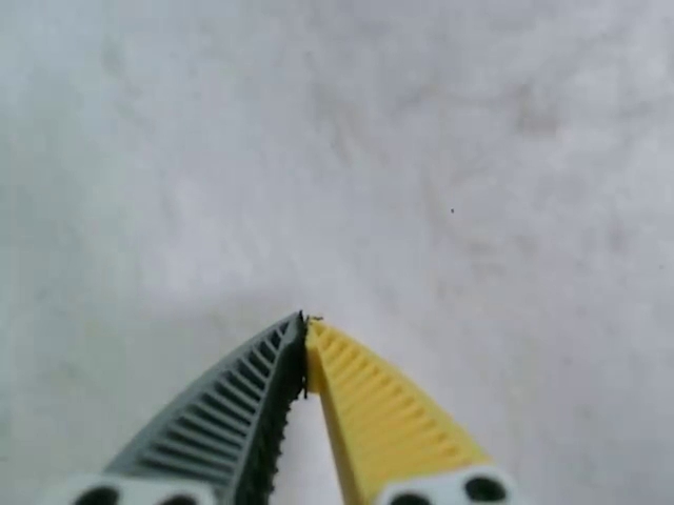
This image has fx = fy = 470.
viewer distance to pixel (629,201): 0.144 metres
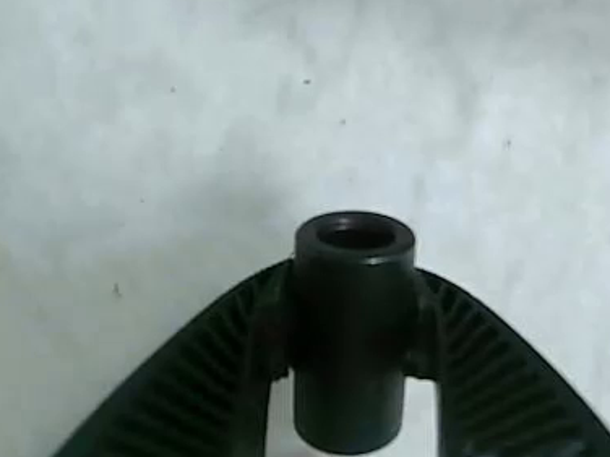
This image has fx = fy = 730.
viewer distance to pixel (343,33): 0.148 metres
